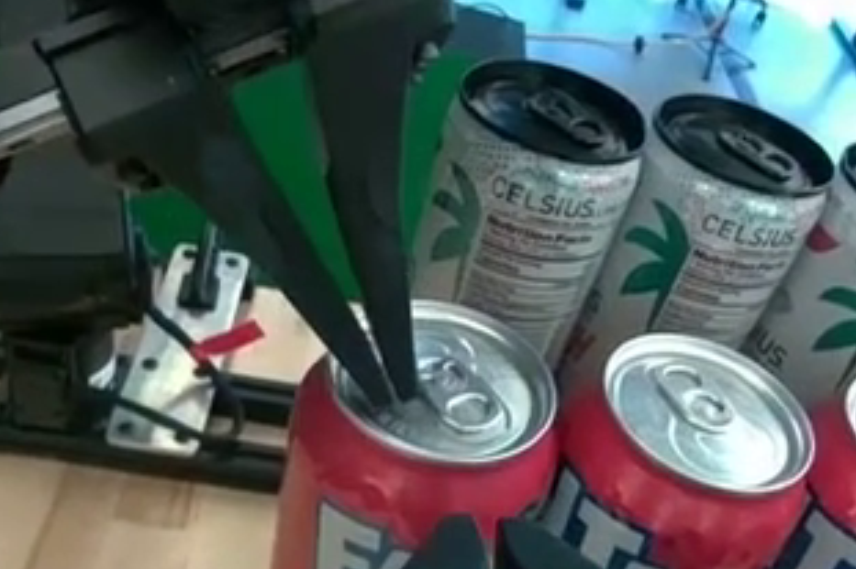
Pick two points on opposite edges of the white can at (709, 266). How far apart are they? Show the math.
Real size ≈ 5.0 cm
Edges: (617, 231), (774, 291)
Size in pixels = √((774 − 617)² + (291 − 231)²) = 168 px
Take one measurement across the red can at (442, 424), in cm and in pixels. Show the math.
Real size ≈ 8.6 cm
Edges: (272, 549), (539, 354)
Size in pixels = √((539 − 272)² + (549 − 354)²) = 331 px
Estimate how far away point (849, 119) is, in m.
3.37
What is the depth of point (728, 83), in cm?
336.6
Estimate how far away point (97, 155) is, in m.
0.16
